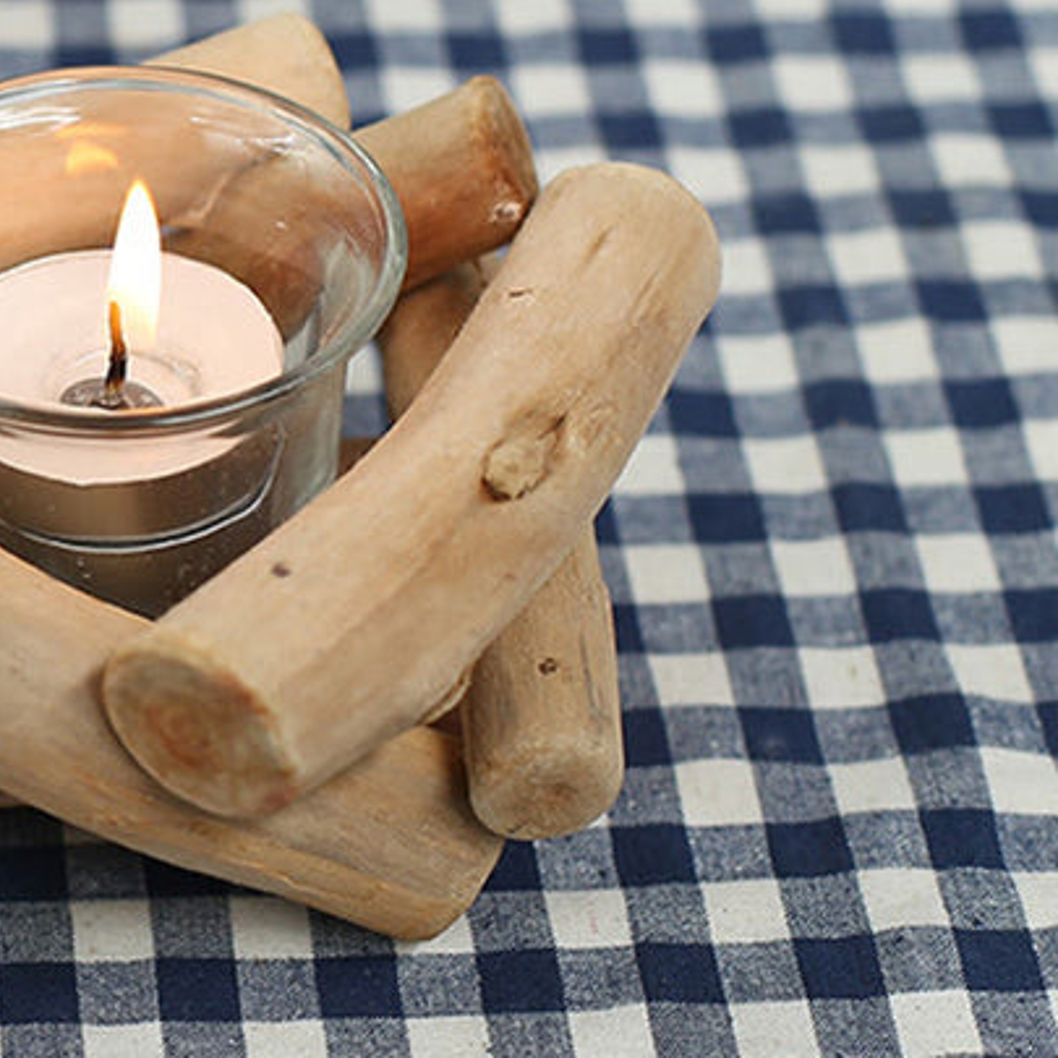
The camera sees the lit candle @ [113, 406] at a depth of 0.457 m.
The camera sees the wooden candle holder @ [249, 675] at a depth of 0.414 m.
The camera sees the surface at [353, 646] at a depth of 0.421 m.
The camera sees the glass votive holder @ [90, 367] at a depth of 0.467 m.
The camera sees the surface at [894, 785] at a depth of 0.491 m.
